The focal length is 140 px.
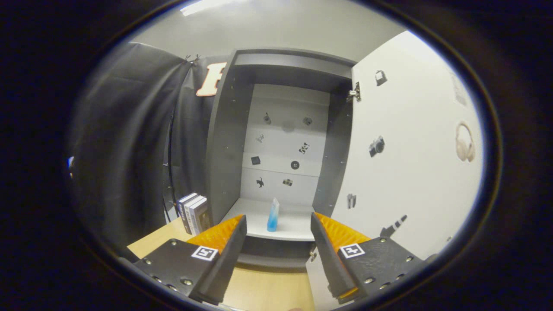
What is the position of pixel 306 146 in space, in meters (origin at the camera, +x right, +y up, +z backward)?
(0.112, 0.070, -0.585)

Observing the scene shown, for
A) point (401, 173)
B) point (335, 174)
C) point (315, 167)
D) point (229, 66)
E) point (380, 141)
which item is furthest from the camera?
point (315, 167)

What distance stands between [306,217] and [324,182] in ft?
0.565

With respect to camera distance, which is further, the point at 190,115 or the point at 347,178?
the point at 190,115

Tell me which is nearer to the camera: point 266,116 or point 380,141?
point 380,141

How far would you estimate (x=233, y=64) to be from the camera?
1.022 ft

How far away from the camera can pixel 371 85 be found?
0.233 metres

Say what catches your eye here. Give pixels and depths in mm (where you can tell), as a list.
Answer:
- open cabinet (224, 142): 393 mm
- door (414, 142)
- small blue bottle (273, 216): 405 mm

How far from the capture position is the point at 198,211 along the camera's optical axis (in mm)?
543

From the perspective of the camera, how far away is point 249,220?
0.433m

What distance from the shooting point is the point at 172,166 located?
759 millimetres

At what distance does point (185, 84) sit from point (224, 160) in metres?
0.768

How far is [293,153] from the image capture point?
59.1cm

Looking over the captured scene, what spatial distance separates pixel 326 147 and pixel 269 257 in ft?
1.920

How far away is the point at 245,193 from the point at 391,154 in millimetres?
582

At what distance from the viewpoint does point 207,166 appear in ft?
1.074

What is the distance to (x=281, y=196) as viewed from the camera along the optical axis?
2.017 feet

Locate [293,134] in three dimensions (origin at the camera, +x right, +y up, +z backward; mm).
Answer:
(57, 129, -578)
